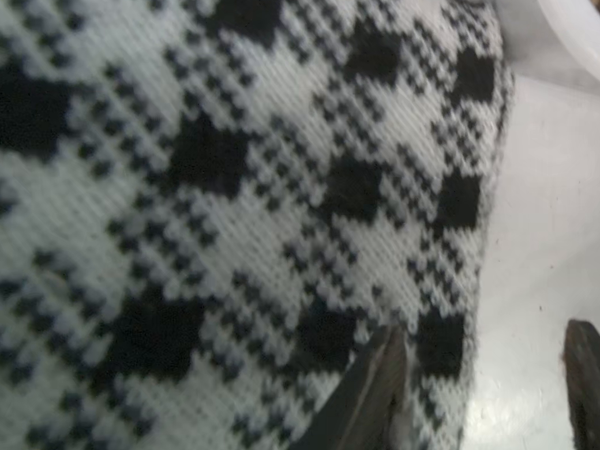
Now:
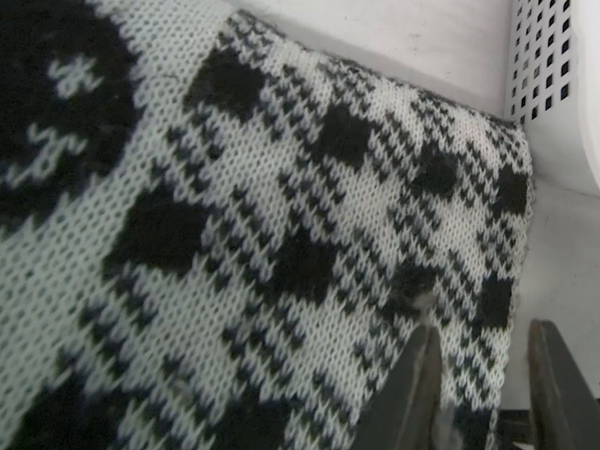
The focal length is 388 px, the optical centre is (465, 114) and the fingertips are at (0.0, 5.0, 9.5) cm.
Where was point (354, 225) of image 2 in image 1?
[271, 113]
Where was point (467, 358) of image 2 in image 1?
[429, 262]
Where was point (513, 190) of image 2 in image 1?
[475, 75]
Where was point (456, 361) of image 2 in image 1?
[417, 266]
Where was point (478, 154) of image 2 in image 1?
[429, 34]
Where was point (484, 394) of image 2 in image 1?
[453, 299]
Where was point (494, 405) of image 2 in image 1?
[467, 309]
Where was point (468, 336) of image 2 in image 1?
[429, 237]
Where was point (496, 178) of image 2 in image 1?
[453, 61]
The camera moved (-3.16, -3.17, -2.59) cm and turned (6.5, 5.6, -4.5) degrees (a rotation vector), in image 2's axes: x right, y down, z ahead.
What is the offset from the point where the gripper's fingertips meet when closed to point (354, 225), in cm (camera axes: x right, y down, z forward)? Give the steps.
In image 1: (271, 113)
Lens distortion: small
Without the rotation = (271, 113) rotated by (-6.5, -5.6, 4.5) degrees = (219, 141)
Shift in x = 219 - 354 = -135 px
Pixels from centre = 219 - 465 = -246 px
Depth = (focal length · move right - pixels from centre · move ahead) / shift = (388 · (-3.16) - (-246) · (-2.59)) / (-135) = (-1226.08 - 637.14) / (-135) = -1863.22 / (-135) = 13.8 cm
Right of the camera ≈ -4.0 cm
Down from the camera ≈ 3.7 cm
From the fingertips = (right, down, depth) - fingertips = (-4.0, 3.7, 13.8) - (0.0, 5.0, 9.5) = (-4.0, -1.3, 4.3) cm
Between the fingers? no
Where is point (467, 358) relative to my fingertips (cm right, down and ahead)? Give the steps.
In image 1: (429, 262)
Lens distortion: small
Without the rotation = (429, 262) rotated by (-6.5, -5.6, 4.5) degrees = (373, 313)
Shift in x = 373 - 467 = -94 px
Pixels from centre = 373 - 465 = -92 px
Depth = (focal length · move right - pixels from centre · move ahead) / shift = (388 · (-3.16) - (-92) · (-2.59)) / (-94) = (-1226.08 - 238.28) / (-94) = -1464.36 / (-94) = 15.6 cm
Right of the camera ≈ 0.1 cm
Down from the camera ≈ 9.2 cm
From the fingertips = (right, down, depth) - fingertips = (0.1, 9.2, 15.6) - (0.0, 5.0, 9.5) = (0.1, 4.2, 6.1) cm
Between the fingers? no
